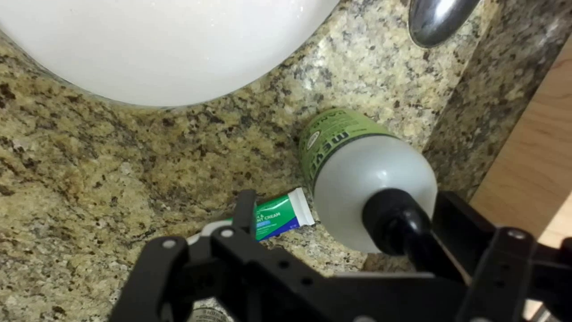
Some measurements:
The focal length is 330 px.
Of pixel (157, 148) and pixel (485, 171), pixel (157, 148) is lower.
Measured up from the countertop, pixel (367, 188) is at 12.5 centimetres.
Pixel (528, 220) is 12.6 centimetres above the countertop.
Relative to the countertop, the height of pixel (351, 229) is 12.4 centimetres.
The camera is 27.2 centimetres above the countertop.
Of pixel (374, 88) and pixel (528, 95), pixel (374, 88) is lower.
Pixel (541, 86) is 8.3 centimetres above the countertop.
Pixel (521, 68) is 5.9 centimetres above the countertop.
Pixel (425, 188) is 12.4 centimetres above the countertop.
